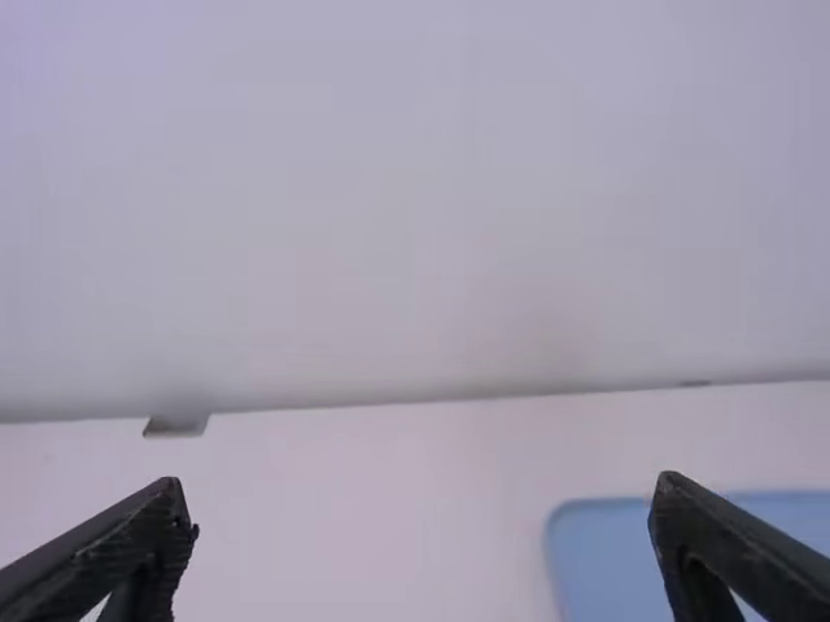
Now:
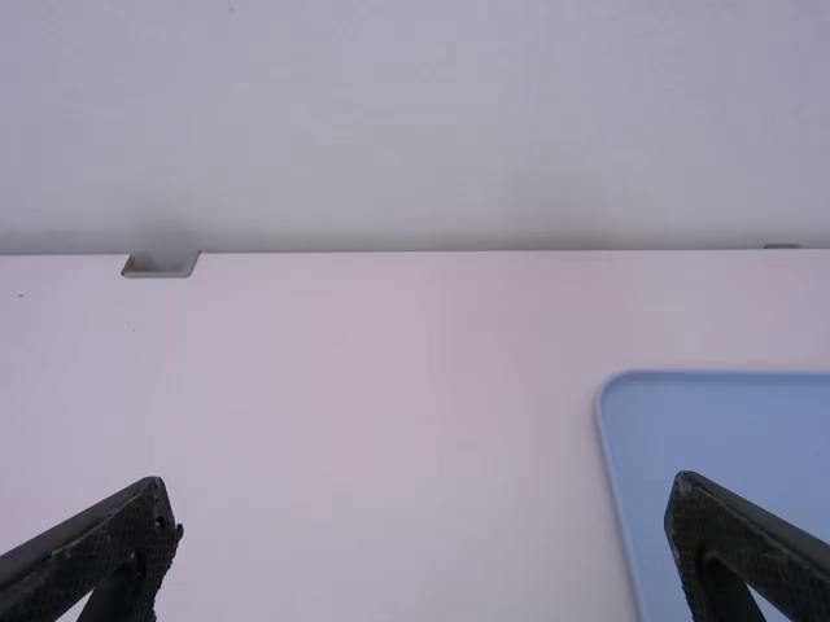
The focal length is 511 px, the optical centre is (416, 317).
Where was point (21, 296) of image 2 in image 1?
[54, 458]
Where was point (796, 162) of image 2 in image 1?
[688, 321]
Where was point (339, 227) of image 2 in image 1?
[328, 386]
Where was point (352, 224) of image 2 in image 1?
[339, 384]
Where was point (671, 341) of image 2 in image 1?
[606, 473]
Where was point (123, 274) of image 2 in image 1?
[144, 434]
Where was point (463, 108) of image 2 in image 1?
[424, 294]
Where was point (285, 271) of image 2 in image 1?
[283, 426]
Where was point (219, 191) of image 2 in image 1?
[230, 361]
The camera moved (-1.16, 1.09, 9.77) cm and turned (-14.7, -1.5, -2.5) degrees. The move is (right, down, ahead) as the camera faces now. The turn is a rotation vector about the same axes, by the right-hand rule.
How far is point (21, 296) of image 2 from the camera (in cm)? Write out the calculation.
In image 1: (54, 458)
Lens distortion: small
Corrected for the turn = (54, 458) rotated by (14.7, 1.5, 2.5) degrees = (82, 308)
Shift in x = 82 - 21 = 61 px
Pixels from centre = 82 - 416 = -334 px
Depth = (focal length * move right - pixels from centre * move ahead) / shift = (511 * (-1.16) - (-334) * 9.77) / 61 = (-592.76 - (-3263.18)) / 61 = 2670.42 / 61 = 43.8 cm
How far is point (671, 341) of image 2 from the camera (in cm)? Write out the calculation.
In image 1: (606, 473)
Lens distortion: small
Corrected for the turn = (606, 473) rotated by (14.7, 1.5, 2.5) degrees = (608, 346)
Shift in x = 608 - 671 = -63 px
Pixels from centre = 608 - 416 = 192 px
Depth = (focal length * move right - pixels from centre * move ahead) / shift = (511 * (-1.16) - 192 * 9.77) / (-63) = (-592.76 - 1875.84) / (-63) = -2468.6 / (-63) = 39.2 cm
